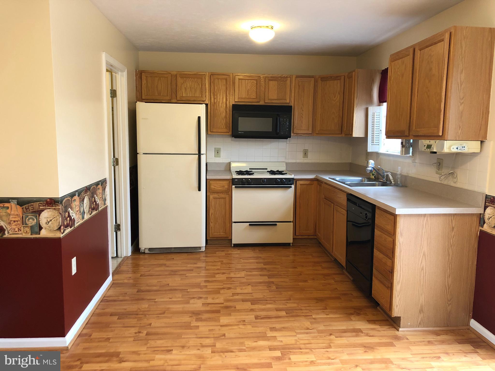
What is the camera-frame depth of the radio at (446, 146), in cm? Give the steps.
Edges: (418, 146), (481, 147)
Actual size across the line of sight: about 46.0 cm
Size in the image = sqrt((481 - 418)^2 + (147 - 146)^2) = 63 px
Focal length: about 400 px
Distance from the camera = focal length * actual size / size in the image = 400 * 46.0 / 63 = 292.1 cm
